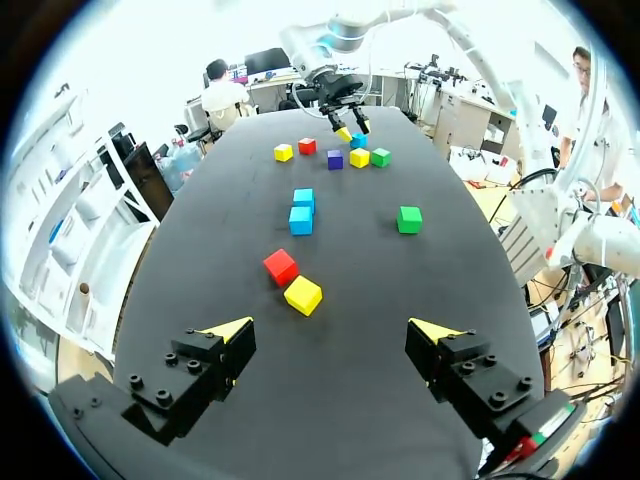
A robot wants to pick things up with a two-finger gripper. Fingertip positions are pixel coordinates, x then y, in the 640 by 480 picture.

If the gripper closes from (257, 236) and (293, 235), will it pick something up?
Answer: No

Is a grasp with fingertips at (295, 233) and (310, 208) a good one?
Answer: No

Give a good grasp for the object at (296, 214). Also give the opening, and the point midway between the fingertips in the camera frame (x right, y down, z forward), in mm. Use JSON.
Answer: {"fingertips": [[286, 225], [319, 224]], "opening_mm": 53, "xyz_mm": [-42, -30, 322]}

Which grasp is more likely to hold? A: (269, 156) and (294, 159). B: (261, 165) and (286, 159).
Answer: A

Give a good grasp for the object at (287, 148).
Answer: [[271, 158], [296, 153]]

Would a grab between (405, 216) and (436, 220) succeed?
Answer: No

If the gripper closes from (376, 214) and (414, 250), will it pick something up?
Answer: No

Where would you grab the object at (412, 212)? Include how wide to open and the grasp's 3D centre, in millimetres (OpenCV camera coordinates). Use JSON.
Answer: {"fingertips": [[390, 222], [424, 225]], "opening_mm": 56, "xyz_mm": [123, -32, 316]}

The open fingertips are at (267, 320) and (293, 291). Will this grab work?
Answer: No

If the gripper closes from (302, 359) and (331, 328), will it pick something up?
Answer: No

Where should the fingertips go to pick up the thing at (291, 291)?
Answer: [[290, 320], [319, 280]]

